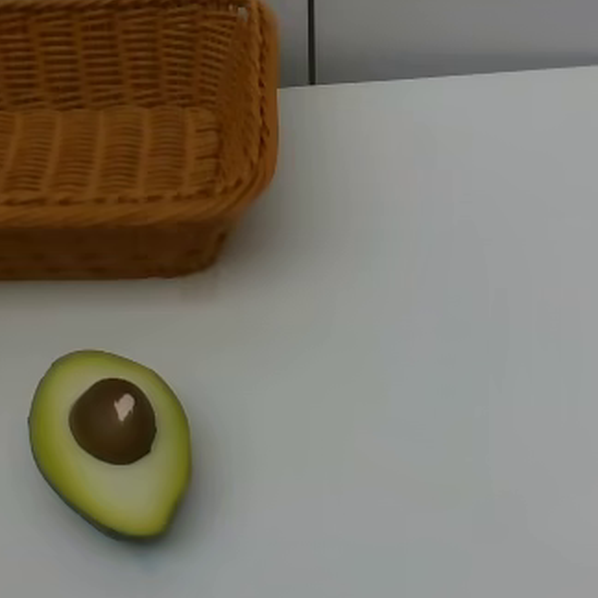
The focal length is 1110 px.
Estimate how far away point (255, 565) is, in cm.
44.5
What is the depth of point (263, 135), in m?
0.55
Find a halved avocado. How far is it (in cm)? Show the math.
Location: (113, 442)
Edges: (31, 403), (190, 482)
Size in the image = sqrt((190 - 31)^2 + (482 - 403)^2) = 178 px
Real size ≈ 7.3 cm
Depth = focal length * real size / size in the image = 1110 * 7.3 / 178 = 45.5 cm
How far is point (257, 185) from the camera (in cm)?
51.8
